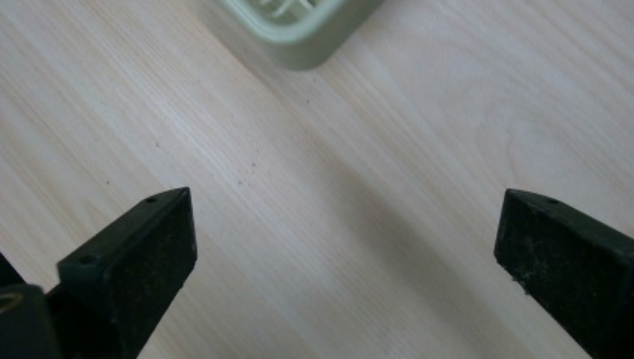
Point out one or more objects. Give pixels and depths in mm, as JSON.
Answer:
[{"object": "tray", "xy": [314, 38], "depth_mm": 135}]

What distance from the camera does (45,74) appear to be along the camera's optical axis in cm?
18.5

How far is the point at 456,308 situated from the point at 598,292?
0.10 metres

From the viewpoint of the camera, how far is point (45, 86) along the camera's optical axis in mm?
185

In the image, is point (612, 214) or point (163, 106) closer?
point (612, 214)

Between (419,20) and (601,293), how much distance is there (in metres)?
0.13

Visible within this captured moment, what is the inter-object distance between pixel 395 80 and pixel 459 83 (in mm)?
29

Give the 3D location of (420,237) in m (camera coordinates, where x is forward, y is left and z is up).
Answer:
(0.156, -0.050, -0.028)

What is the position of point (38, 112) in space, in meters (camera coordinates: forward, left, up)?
(0.186, 0.161, 0.038)

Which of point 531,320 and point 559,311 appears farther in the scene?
point 531,320

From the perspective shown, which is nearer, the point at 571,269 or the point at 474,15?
the point at 571,269

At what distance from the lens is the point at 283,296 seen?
0.17m

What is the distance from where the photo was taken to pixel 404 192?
15.6 cm

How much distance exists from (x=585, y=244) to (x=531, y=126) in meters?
0.10

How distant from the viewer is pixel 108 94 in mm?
179

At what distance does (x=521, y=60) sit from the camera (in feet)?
0.48

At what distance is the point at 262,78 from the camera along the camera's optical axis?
165mm

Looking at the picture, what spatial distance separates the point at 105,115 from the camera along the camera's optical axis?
0.18 metres
